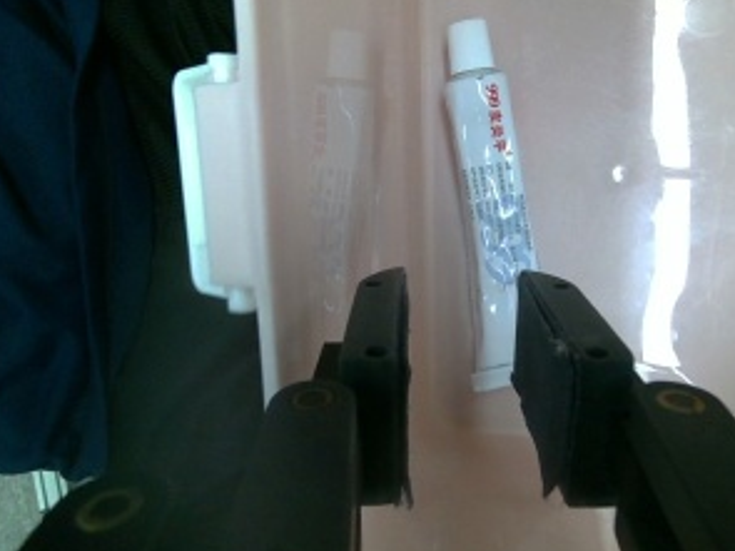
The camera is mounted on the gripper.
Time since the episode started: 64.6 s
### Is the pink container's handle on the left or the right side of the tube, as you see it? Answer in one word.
Left

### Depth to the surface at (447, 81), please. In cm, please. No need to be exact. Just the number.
19

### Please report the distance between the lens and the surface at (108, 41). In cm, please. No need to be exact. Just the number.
30

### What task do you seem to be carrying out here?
Picking up or placing an ointment tube

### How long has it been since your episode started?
64.6 s

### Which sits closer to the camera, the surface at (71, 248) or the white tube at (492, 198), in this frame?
white tube at (492, 198)

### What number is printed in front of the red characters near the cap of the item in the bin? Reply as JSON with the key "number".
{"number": "999"}

